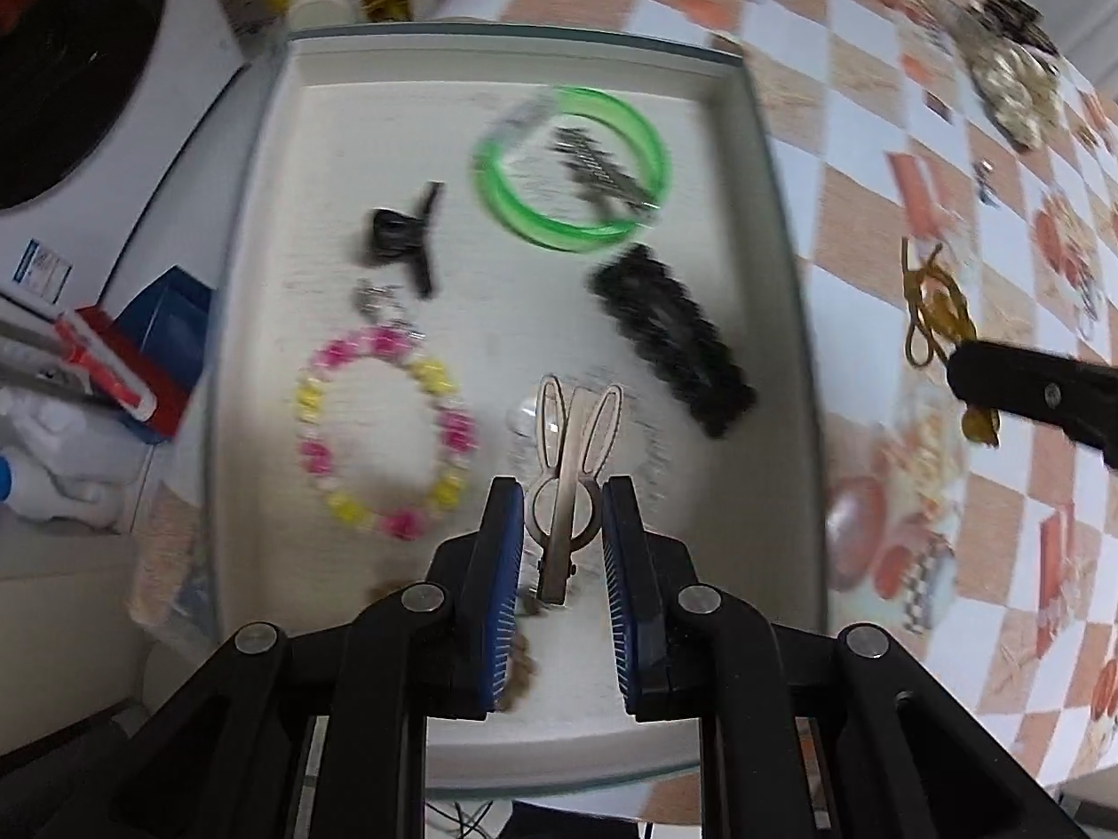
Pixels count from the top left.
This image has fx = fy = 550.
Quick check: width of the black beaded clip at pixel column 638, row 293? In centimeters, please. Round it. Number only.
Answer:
3
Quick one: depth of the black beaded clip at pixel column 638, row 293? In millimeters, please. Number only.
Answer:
210
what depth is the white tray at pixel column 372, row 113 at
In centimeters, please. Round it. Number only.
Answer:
22
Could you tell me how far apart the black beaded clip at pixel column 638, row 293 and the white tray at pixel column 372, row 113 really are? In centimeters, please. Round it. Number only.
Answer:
14
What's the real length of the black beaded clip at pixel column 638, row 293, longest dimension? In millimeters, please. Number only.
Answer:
79
